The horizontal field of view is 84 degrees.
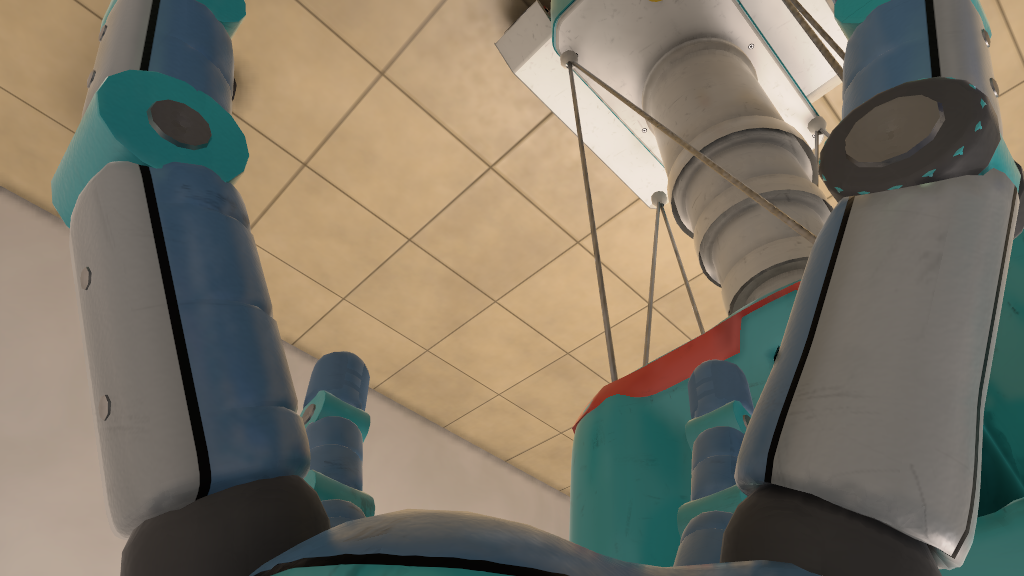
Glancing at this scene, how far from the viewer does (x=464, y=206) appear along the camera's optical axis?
1.372m

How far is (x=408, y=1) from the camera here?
106.4 centimetres

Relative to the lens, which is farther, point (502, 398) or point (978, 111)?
point (502, 398)

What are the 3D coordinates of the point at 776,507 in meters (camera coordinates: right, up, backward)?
(0.021, -0.018, -0.046)

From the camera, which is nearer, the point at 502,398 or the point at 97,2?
the point at 97,2

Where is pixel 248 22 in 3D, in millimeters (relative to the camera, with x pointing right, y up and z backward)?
(-504, 507, -1099)

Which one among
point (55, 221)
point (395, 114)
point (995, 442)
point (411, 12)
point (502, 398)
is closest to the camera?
point (995, 442)

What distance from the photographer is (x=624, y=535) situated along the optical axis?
0.404 meters

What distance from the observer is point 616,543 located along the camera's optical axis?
0.402 metres

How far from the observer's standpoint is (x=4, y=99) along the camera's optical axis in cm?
122.4

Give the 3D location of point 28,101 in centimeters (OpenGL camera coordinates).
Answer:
(-103.1, 39.8, -122.5)

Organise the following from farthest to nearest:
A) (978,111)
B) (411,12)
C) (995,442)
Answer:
(411,12), (995,442), (978,111)

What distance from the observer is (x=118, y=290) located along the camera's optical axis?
4.9cm

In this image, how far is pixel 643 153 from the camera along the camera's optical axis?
3.658 ft

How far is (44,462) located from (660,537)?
4.301 feet

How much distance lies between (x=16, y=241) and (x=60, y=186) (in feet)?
5.557

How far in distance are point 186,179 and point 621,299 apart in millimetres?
1543

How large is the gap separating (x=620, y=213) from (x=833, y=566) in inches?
53.71

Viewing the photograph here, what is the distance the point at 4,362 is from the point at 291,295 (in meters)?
0.612

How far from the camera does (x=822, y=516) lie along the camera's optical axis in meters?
0.044

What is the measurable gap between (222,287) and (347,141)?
1298mm

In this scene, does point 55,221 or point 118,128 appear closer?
point 118,128

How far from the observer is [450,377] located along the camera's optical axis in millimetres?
1820
